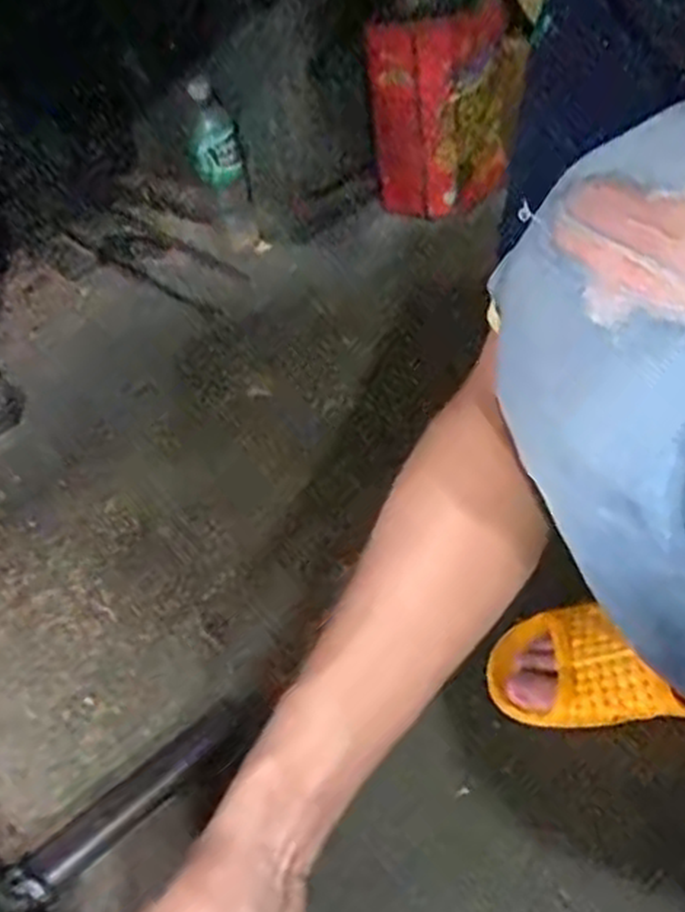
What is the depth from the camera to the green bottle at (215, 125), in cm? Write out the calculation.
Opposite edges: (197, 76), (224, 188)
Physical size across the line of sight: about 14.9 cm
Size in pixels = sqrt((224 - 197)^2 + (188 - 76)^2) = 115 px
Focal length: about 830 px
Distance = focal length * physical size / size in pixels = 830 * 14.9 / 115 = 107.5 cm
